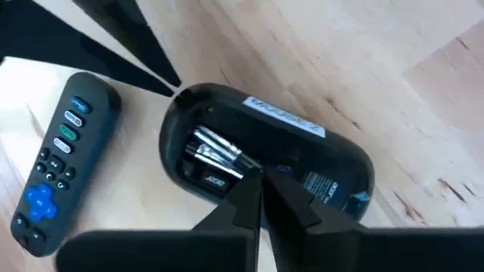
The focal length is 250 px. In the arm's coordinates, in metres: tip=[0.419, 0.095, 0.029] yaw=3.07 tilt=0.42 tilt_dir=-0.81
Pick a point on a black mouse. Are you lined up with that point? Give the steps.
Black mouse: at (302, 162)
Where the gripper would land: (277, 162)
Gap right in the image ~ 0.017 m
Gap up in the image ~ 0.006 m
Image right, in the arm's axes = (cos(yaw), sin(yaw)) = (cos(3.07), sin(3.07)) = (-0.997, 0.072)
Image up, in the arm's axes = (-sin(yaw), cos(yaw)) = (-0.072, -0.997)
Move = gap right * image right + gap up * image up = 0.017 * (-0.997, 0.072) + 0.006 * (-0.072, -0.997) = (-0.017, -0.005) m
New position = tip + move = (0.419, 0.095) + (-0.017, -0.005) = (0.402, 0.090) m
Distance to move = sqrt((-0.017)**2 + (-0.005)**2) = 0.018 m
Lined up (within 0.02 m)? 0.018 < 0.02, so yes
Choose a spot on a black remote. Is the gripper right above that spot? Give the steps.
Black remote: at (53, 174)
Where the gripper would land: (277, 162)
Gap right in the image ~ -0.146 m
Gap up in the image ~ -0.011 m
Image right, in the arm's axes = (cos(yaw), sin(yaw)) = (cos(3.07), sin(3.07)) = (-0.997, 0.072)
Image up, in the arm's axes = (-sin(yaw), cos(yaw)) = (-0.072, -0.997)
Move = gap right * image right + gap up * image up = -0.146 * (-0.997, 0.072) + (-0.011) * (-0.072, -0.997) = (0.146, 0.000) m
New position = tip + move = (0.419, 0.095) + (0.146, 0.000) = (0.565, 0.095) m
Distance to move = sqrt(0.146**2 + 0.000**2) = 0.146 m
Lined up (within 0.02 m)? 0.146 >= 0.02, so no
